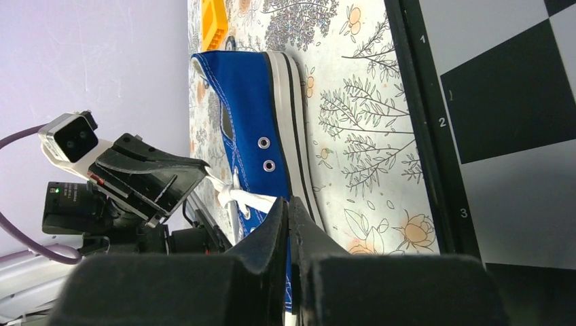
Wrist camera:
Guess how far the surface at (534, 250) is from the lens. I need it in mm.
Approx. 89 mm

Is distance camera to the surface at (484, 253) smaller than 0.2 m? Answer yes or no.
Yes

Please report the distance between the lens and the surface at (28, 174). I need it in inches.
Approx. 25.6 in

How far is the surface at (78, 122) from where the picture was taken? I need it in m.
Approx. 0.320 m

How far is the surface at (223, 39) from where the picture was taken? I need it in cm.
Approx. 42.5 cm

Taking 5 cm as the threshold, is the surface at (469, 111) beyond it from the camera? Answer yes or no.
Yes

